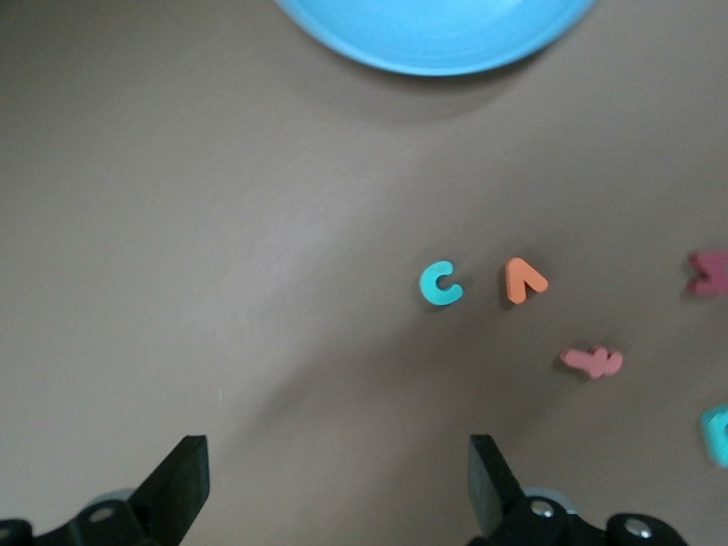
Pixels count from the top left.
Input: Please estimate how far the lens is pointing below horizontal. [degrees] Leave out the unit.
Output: 87
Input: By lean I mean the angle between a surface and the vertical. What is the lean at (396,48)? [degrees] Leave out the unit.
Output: 64
